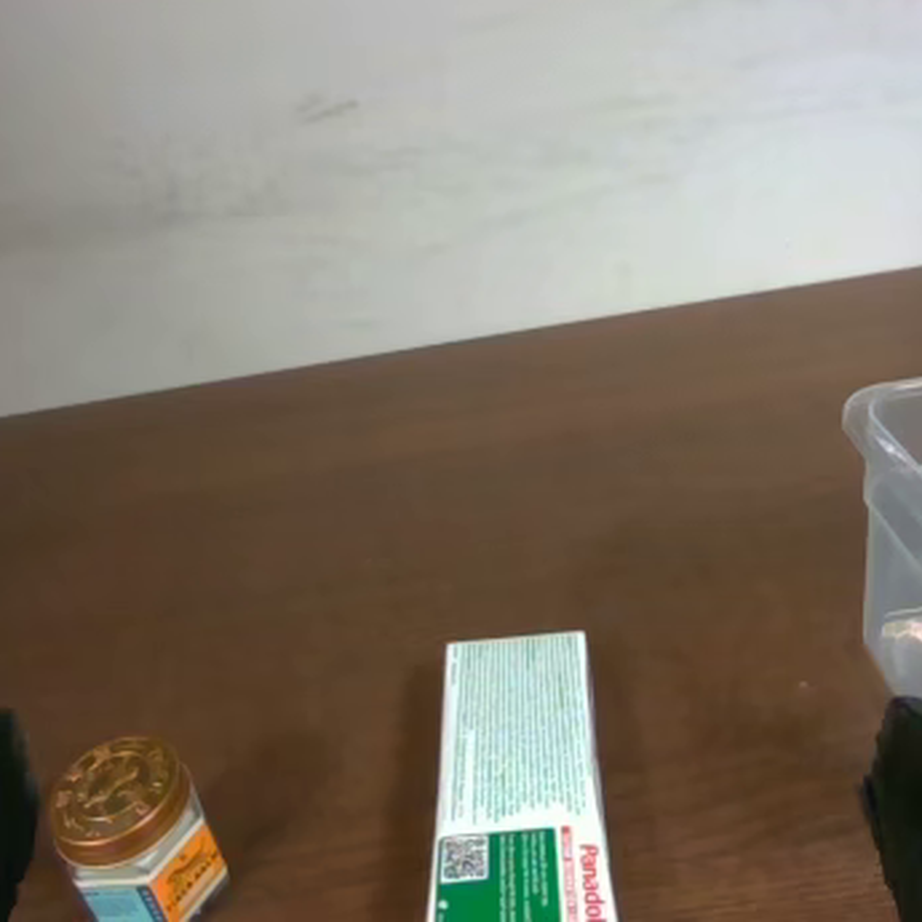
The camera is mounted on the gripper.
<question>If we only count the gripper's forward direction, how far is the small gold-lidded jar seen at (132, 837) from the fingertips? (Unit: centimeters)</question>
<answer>9.5 cm</answer>
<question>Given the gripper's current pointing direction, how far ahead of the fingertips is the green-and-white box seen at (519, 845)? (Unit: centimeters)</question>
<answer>9.7 cm</answer>
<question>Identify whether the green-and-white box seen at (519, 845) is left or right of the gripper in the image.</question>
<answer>right</answer>
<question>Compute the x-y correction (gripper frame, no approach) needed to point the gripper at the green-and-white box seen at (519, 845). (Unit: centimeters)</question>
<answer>right by 1.7 cm; down by 13.5 cm</answer>
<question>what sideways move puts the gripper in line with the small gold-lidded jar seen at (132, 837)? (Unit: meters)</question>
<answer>left by 0.090 m</answer>
